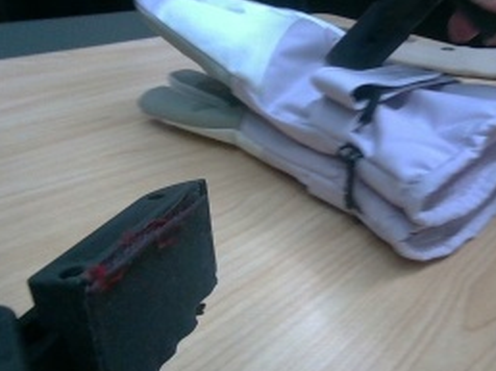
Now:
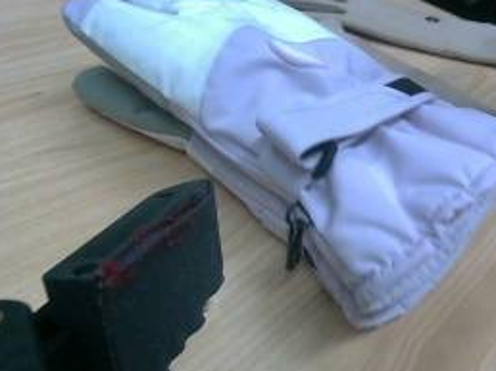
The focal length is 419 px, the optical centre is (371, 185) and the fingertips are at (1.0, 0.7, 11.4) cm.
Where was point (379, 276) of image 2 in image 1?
[426, 176]
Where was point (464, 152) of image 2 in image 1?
[491, 102]
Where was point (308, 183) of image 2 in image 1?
[356, 127]
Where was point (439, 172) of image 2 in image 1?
[470, 111]
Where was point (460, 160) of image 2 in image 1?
[488, 104]
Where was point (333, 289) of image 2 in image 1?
[383, 223]
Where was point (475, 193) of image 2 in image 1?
out of view
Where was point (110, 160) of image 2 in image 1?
[170, 156]
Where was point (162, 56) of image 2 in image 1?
[230, 39]
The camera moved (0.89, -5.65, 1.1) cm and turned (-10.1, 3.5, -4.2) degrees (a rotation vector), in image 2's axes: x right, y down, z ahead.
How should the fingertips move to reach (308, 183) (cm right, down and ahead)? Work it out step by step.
Match in image 1: (356, 127)
Lens distortion: small
Corrected for the turn = (356, 127) rotated by (10.1, -3.5, 4.2) degrees = (336, 47)
Disparity in y = 47 - 183 = -136 px
Pixels from centre = 47 - 185 = -138 px
Depth = (focal length * move down - pixels from centre * move ahead) / disparity = (419 * (-5.65) - (-138) * 1.1) / (-136) = (-2367.35 - (-151.8)) / (-136) = -2215.55 / (-136) = 16.3 cm
Right of the camera = (x - centre x) * depth / focal length = (308 - 371) * 16.3 / 419 = -2.5 cm
Down from the camera = (y - centre y) * depth / focal length = (183 - 185) * 16.3 / 419 = -0.1 cm
Offset = (right, down, depth) - fingertips = (-2.5, -0.1, 16.3) - (1.0, 0.7, 11.4) = (-3.5, -0.8, 4.9) cm
If I closed now, would that point be between the fingertips? no
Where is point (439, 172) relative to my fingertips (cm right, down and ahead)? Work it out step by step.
Match in image 1: (470, 111)
Lens distortion: small
Corrected for the turn = (470, 111) rotated by (10.1, -3.5, 4.2) degrees = (455, 40)
Disparity in y = 40 - 172 = -132 px
Pixels from centre = 40 - 185 = -145 px
Depth = (focal length * move down - pixels from centre * move ahead) / disparity = (419 * (-5.65) - (-145) * 1.1) / (-132) = (-2367.35 - (-159.5)) / (-132) = -2207.85 / (-132) = 16.7 cm
Right of the camera = (x - centre x) * depth / focal length = (439 - 371) * 16.7 / 419 = 2.7 cm
Down from the camera = (y - centre y) * depth / focal length = (172 - 185) * 16.7 / 419 = -0.5 cm
Offset = (right, down, depth) - fingertips = (2.7, -0.5, 16.7) - (1.0, 0.7, 11.4) = (1.7, -1.2, 5.3) cm
If I closed now, would that point be between the fingertips? no
